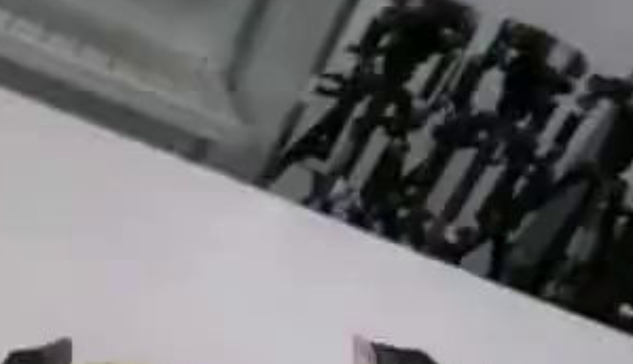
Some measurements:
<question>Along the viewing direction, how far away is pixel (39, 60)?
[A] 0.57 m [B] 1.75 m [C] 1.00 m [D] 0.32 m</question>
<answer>C</answer>
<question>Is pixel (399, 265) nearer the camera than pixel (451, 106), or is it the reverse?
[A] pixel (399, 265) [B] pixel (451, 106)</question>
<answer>A</answer>
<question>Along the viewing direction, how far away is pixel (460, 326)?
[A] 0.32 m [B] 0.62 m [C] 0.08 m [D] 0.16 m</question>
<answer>B</answer>
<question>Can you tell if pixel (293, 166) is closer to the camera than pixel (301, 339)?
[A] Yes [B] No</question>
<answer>B</answer>
